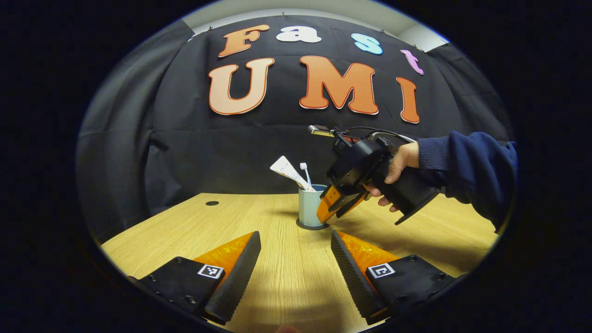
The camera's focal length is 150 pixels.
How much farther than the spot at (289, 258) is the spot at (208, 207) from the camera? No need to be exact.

220mm

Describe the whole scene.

A wooden table stands in front of a black cloth backdrop decorated with large colorful letters. A cup holding a toothbrush and a white tube sits on the table, and a person in a dark blue sleeve holds a black device with an orange tip beside it. Two black and orange gripper jaws reach in from the bottom of the view.

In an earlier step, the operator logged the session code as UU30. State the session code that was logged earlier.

The session code logged earlier was UU30.

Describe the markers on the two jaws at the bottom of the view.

Black-and-white square markers

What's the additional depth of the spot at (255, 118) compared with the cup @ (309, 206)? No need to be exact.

188mm

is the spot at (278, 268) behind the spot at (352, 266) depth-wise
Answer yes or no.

Yes

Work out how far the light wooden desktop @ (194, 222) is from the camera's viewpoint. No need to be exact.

342mm

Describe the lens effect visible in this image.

Fisheye distortion with dark surrounding edges

